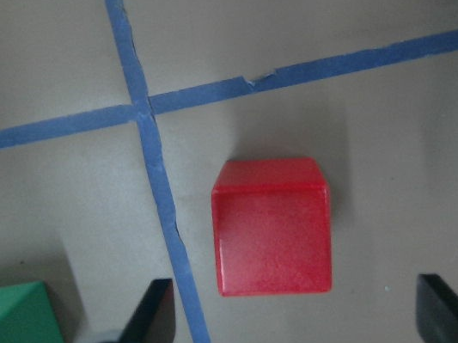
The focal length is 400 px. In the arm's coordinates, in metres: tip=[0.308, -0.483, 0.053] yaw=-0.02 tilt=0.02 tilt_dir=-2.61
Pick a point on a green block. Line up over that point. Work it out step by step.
Green block: pixel (21, 321)
Where the gripper would land: (291, 273)
Error right in the image ≈ -0.136 m
Error up in the image ≈ -0.037 m
Image right, in the arm's axes = (cos(yaw), sin(yaw)) = (cos(-0.02), sin(-0.02)) = (1.000, -0.020)
Image up, in the arm's axes = (-sin(yaw), cos(yaw)) = (0.020, 1.000)
Move = error right * image right + error up * image up = -0.136 * (1.000, -0.020) + (-0.037) * (0.020, 1.000) = (-0.137, -0.034) m
Goal = tip + move = (0.308, -0.483) + (-0.137, -0.034) = (0.171, -0.517) m
Length of the move = sqrt((-0.137)^2 + (-0.034)^2) = 0.141 m
Lined up already (within 0.02 m)? 0.141 >= 0.02, so no
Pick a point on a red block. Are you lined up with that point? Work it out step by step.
Red block: pixel (270, 203)
Where the gripper would land: (291, 273)
Error right in the image ≈ -0.008 m
Error up in the image ≈ 0.031 m
Image right, in the arm's axes = (cos(yaw), sin(yaw)) = (cos(-0.02), sin(-0.02)) = (1.000, -0.020)
Image up, in the arm's axes = (-sin(yaw), cos(yaw)) = (0.020, 1.000)
Move = error right * image right + error up * image up = -0.008 * (1.000, -0.020) + 0.031 * (0.020, 1.000) = (-0.007, 0.031) m
Goal = tip + move = (0.308, -0.483) + (-0.007, 0.031) = (0.301, -0.452) m
Length of the move = sqrt((-0.007)^2 + 0.031^2) = 0.032 m
Lined up (within 0.02 m)? 0.032 >= 0.02, so no
